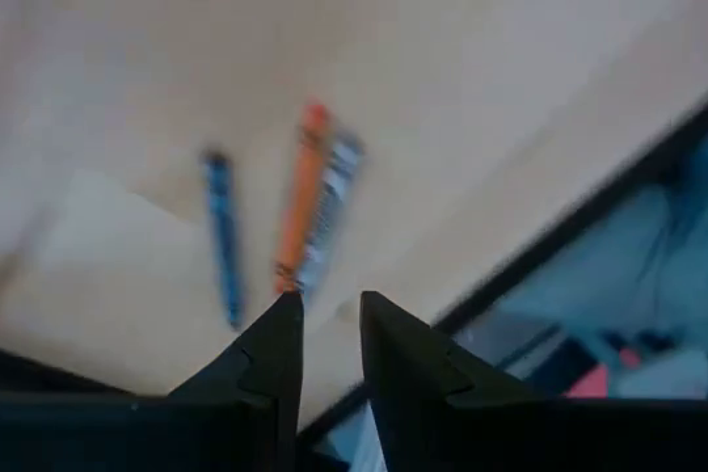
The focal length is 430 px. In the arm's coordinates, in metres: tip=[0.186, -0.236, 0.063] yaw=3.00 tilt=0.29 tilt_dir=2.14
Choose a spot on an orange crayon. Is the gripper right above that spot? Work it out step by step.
Orange crayon: at (312, 159)
Where the gripper would land: (286, 190)
Offset right in the image ≈ 0.010 m
Offset up in the image ≈ 0.013 m
Image right, in the arm's axes = (cos(yaw), sin(yaw)) = (cos(3.00), sin(3.00)) = (-0.990, 0.141)
Image up, in the arm's axes = (-sin(yaw), cos(yaw)) = (-0.141, -0.990)
Move = offset right × image right + offset up × image up = 0.010 × (-0.990, 0.141) + 0.013 × (-0.141, -0.990) = (-0.012, -0.011) m
New position = tip + move = (0.186, -0.236) + (-0.012, -0.011) = (0.174, -0.247) m
Length of the move = √((-0.012)² + (-0.011)²) = 0.016 m
Lined up (within 0.02 m)? 0.016 < 0.02, so yes
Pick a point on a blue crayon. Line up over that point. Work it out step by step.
Blue crayon: at (216, 163)
Where the gripper would land: (286, 190)
Offset right in the image ≈ -0.026 m
Offset up in the image ≈ 0.013 m
Image right, in the arm's axes = (cos(yaw), sin(yaw)) = (cos(3.00), sin(3.00)) = (-0.990, 0.141)
Image up, in the arm's axes = (-sin(yaw), cos(yaw)) = (-0.141, -0.990)
Move = offset right × image right + offset up × image up = -0.026 × (-0.990, 0.141) + 0.013 × (-0.141, -0.990) = (0.024, -0.017) m
New position = tip + move = (0.186, -0.236) + (0.024, -0.017) = (0.210, -0.253) m
Length of the move = √(0.024² + (-0.017)²) = 0.029 m
Already lined up (within 0.02 m)? 0.029 ≥ 0.02, so no
